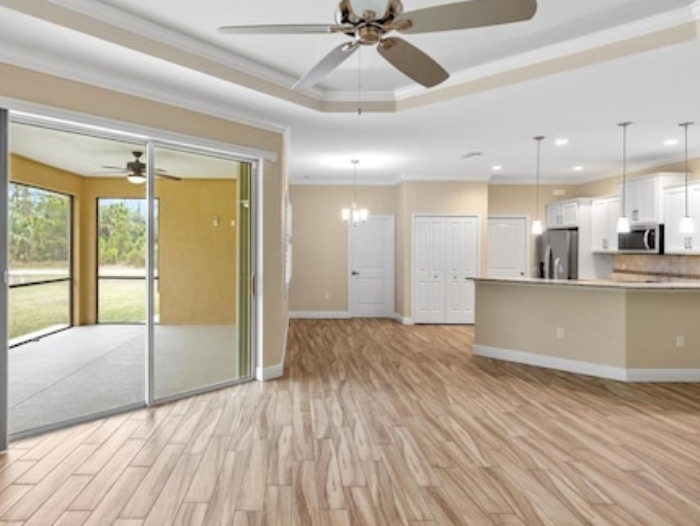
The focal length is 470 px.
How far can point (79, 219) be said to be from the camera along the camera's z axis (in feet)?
13.7

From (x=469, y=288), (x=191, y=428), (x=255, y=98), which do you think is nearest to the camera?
(x=191, y=428)

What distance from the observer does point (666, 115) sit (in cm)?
516

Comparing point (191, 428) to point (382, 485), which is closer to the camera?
point (382, 485)

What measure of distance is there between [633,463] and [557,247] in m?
6.31

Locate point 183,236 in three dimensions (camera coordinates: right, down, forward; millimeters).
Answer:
(-1729, -278, 4718)

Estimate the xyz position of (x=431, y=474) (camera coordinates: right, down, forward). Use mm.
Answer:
(479, 1284, 2971)

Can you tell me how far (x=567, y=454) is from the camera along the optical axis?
3.37 meters

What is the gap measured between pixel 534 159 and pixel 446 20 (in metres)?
5.54

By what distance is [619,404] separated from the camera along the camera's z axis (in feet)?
15.0

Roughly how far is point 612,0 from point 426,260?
5.95 metres

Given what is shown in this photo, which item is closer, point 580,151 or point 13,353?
point 13,353

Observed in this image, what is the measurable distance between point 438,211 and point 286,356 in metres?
4.33

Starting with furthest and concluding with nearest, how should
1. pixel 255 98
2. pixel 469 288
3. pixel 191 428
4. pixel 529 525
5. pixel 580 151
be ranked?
pixel 469 288 → pixel 580 151 → pixel 255 98 → pixel 191 428 → pixel 529 525

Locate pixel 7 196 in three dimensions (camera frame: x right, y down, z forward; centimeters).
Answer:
(-233, -45, 297)

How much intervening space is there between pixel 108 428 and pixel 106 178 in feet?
7.07

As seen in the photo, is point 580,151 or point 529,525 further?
point 580,151

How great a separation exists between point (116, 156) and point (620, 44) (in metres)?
4.04

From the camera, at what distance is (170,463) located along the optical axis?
2.97 m

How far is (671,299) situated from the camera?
544 centimetres

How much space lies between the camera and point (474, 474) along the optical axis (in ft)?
9.84

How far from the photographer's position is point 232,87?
12.7 feet

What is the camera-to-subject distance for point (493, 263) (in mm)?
9410
